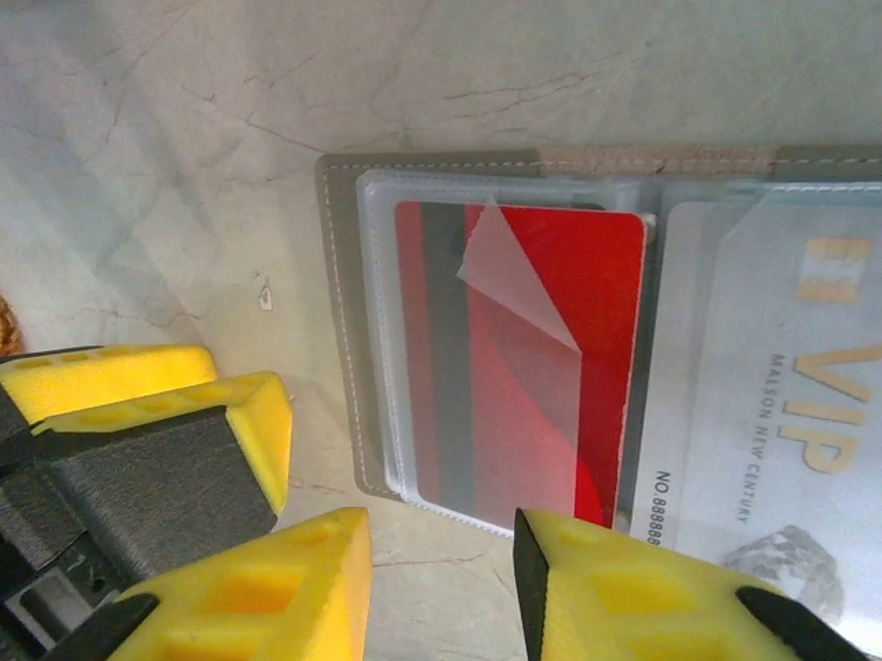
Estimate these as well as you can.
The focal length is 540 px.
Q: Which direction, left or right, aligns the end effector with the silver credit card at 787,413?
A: Right.
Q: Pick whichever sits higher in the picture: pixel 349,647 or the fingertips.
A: The fingertips.
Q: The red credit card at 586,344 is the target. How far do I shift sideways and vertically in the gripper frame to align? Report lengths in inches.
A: Right 1.2 in; up 0.8 in.
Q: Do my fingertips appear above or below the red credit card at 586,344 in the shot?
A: Below.
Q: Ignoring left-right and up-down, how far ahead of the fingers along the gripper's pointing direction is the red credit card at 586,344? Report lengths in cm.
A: About 3.3 cm.
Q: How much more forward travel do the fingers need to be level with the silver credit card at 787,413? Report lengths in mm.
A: About 18 mm.
